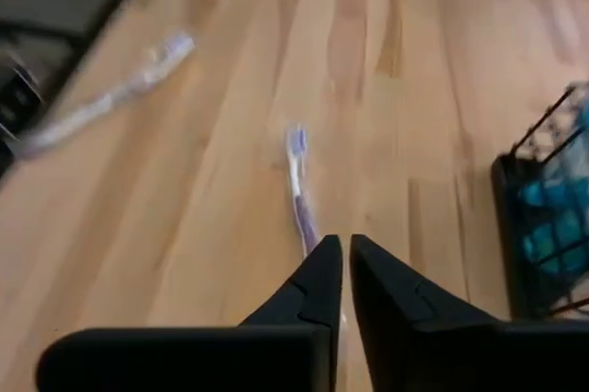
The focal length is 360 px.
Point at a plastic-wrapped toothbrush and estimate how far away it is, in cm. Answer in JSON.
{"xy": [44, 137], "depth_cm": 28.9}
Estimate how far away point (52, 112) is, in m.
0.307
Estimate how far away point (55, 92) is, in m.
0.321
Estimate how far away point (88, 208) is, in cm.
26.9
